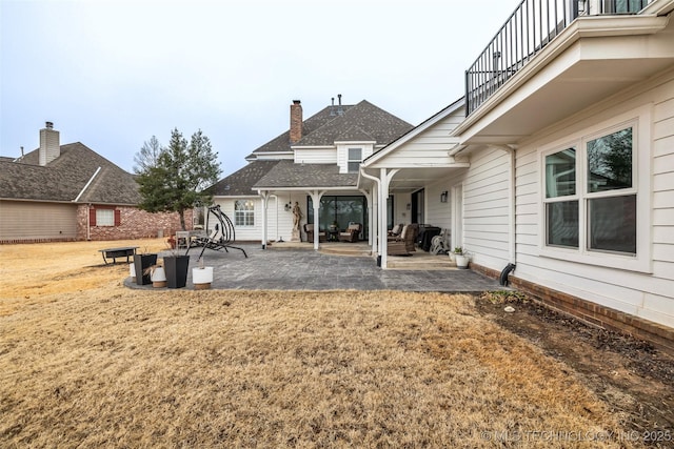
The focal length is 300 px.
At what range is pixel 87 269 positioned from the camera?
8320 mm

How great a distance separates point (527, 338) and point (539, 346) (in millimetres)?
229

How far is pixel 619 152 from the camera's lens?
129 inches

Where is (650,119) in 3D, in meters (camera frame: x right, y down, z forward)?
(3.05, -1.03, 2.90)

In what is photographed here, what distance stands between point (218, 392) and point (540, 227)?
15.9 ft

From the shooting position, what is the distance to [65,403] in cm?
217

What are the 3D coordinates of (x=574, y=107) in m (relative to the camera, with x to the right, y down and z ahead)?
(2.95, -1.45, 3.70)

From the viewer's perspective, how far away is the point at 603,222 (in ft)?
11.4

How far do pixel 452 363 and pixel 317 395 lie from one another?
4.24ft

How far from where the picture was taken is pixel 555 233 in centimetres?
435

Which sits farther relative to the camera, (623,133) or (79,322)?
(79,322)

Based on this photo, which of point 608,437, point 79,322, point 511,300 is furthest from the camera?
point 511,300

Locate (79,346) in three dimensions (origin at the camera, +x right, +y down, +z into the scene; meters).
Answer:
(-2.75, 1.31, 3.19)

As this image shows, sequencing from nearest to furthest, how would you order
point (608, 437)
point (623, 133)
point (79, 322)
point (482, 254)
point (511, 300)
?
point (608, 437)
point (623, 133)
point (79, 322)
point (511, 300)
point (482, 254)

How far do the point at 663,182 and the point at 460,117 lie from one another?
4774 millimetres

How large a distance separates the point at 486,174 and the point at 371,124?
10537 mm

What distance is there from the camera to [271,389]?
7.61 ft

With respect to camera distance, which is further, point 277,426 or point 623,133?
point 623,133

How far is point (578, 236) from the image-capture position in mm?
3842

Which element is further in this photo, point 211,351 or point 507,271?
point 507,271

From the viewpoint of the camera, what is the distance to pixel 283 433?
183 centimetres

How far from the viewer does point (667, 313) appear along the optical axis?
2.78 metres

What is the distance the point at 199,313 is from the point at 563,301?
5078 millimetres
